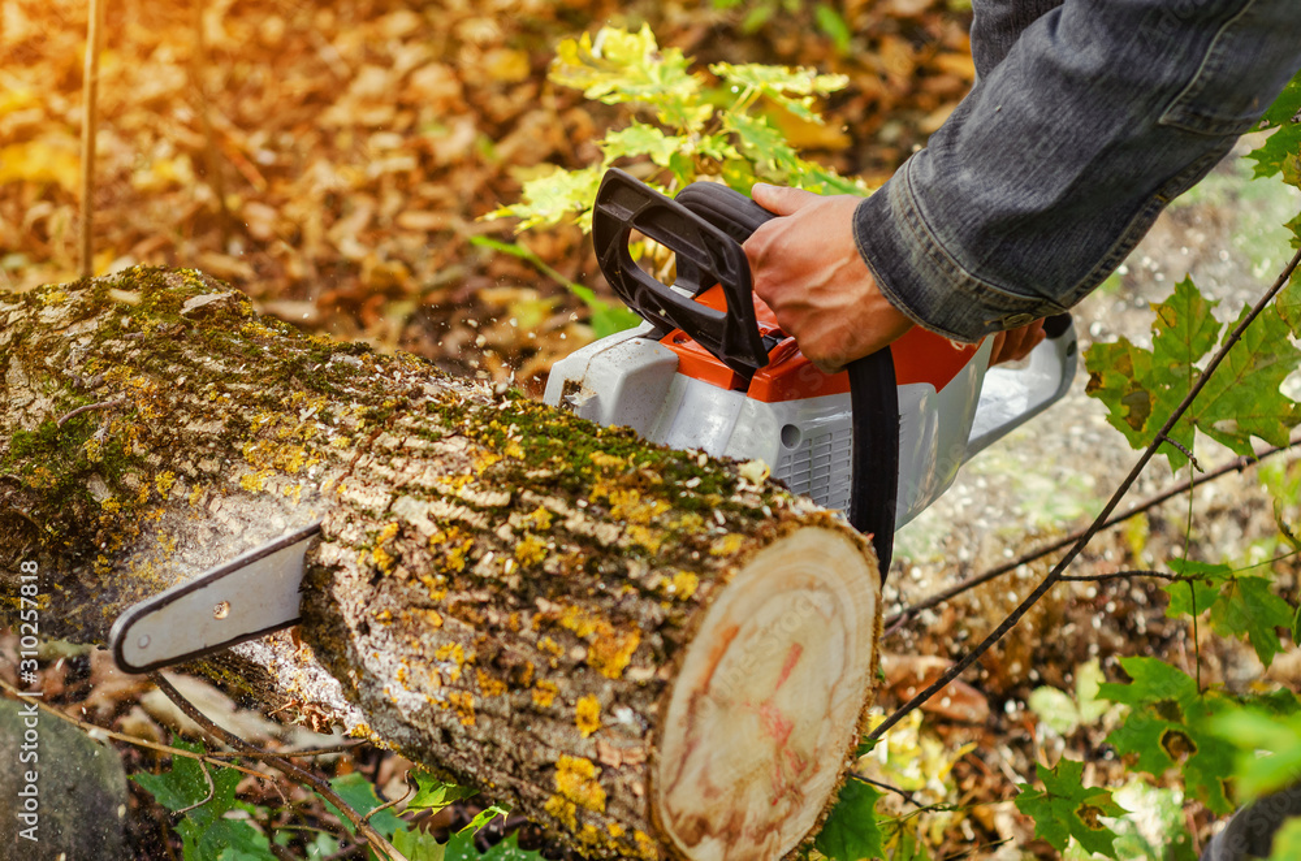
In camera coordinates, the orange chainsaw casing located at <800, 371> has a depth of 0.756 m.
